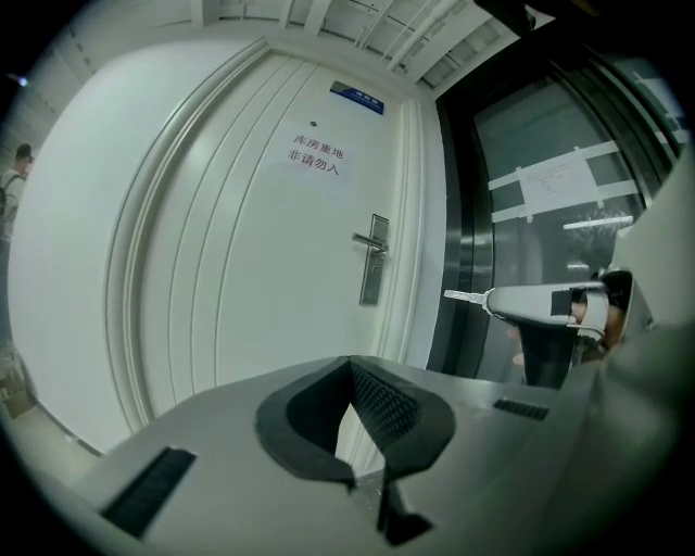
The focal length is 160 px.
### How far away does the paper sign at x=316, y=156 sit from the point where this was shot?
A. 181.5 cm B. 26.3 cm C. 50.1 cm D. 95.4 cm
C

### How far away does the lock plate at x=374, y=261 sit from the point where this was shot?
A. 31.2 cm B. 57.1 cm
B

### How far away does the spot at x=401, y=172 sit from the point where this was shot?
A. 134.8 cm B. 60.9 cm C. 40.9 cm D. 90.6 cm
B

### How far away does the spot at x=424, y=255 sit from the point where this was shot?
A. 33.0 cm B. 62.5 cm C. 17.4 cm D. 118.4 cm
B

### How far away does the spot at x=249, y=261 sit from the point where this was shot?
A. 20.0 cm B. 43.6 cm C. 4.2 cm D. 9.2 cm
B

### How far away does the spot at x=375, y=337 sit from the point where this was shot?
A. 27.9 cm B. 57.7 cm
B

